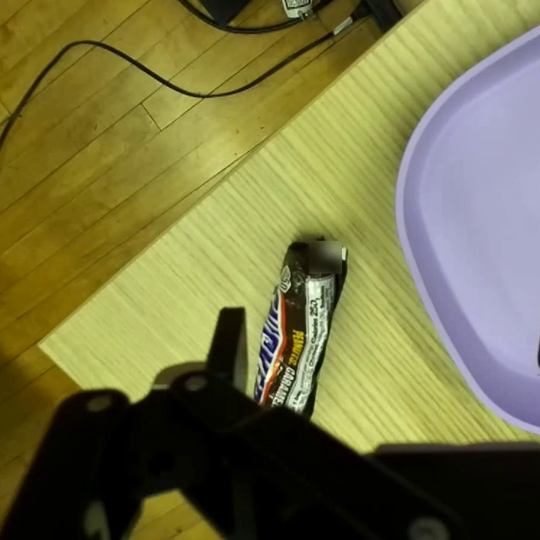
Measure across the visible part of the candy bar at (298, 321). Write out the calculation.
Actual span ≈ 3.1 cm
Edges: (268, 314), (330, 330)
Span in pixels = √((330 − 268)² + (330 − 314)²) = 64 px
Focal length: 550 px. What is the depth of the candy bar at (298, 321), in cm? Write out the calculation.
Depth = focal length × actual span ÷ span in pixels = 550 × 3.1 ÷ 64 = 26.6 cm
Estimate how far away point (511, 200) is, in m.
0.252
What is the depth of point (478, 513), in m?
0.079
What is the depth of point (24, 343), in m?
1.096
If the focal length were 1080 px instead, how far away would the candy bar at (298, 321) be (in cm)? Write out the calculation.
Depth = focal length × actual span ÷ span in pixels = 1080 × 3.1 ÷ 64 = 52.3 cm
